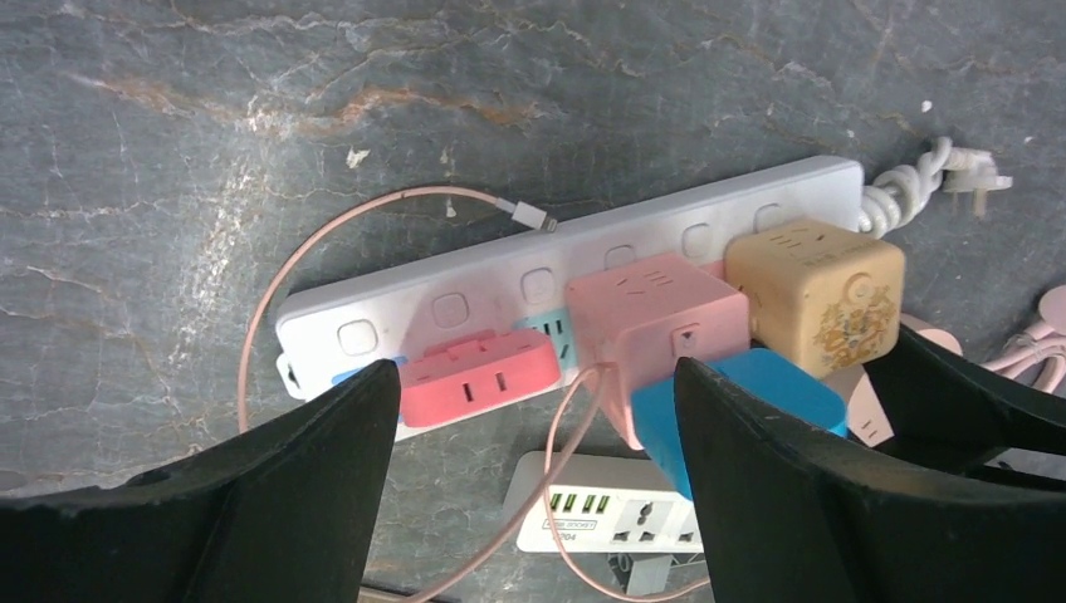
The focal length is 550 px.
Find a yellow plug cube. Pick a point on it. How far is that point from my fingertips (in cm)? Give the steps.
Where the fingertips would meet: pixel (534, 371), depth: about 14.9 cm
Yellow plug cube: pixel (816, 273), depth: about 22.9 cm
Ahead = object depth - fingertip depth = 22.9 - 14.9 = 8.0 cm
Right of the fingertips: about 11.8 cm
Down from the fingertips: about -3.1 cm
Distance = sqrt(ahead^2 + right^2 + down^2) = sqrt(8.0^2 + 11.8^2 + (-3.1)^2) = 14.6 cm
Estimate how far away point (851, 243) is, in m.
0.244
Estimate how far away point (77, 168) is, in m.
0.209
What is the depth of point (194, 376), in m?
0.250
